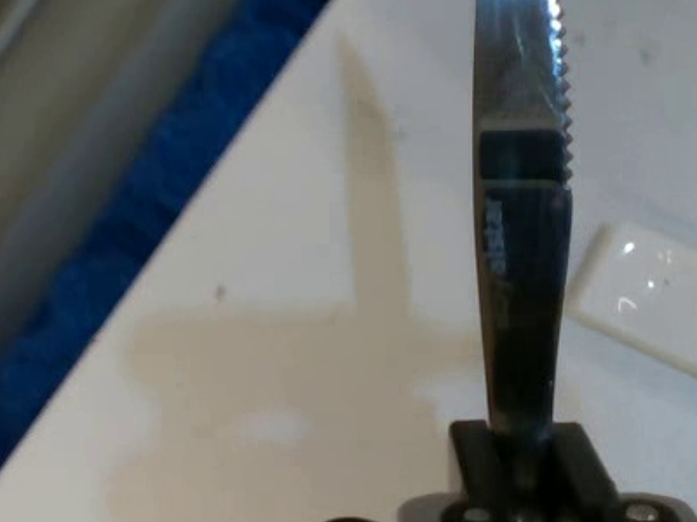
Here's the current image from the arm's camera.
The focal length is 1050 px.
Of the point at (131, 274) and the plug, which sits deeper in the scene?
no plug visible
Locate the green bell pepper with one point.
not in this picture
Which is closer to where the photo was taken from, the point at (20, 303) or the point at (378, 345)?
the point at (378, 345)
